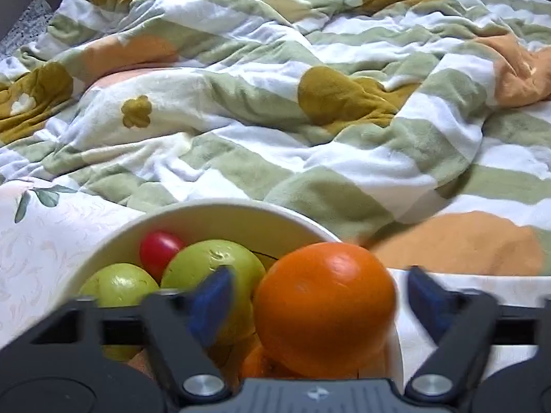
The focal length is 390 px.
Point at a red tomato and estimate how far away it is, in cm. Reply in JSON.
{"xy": [159, 247], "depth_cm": 20.6}
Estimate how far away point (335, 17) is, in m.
0.843
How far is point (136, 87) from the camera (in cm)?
64.5
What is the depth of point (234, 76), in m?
0.631
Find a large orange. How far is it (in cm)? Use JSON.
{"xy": [324, 305], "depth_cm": 10.9}
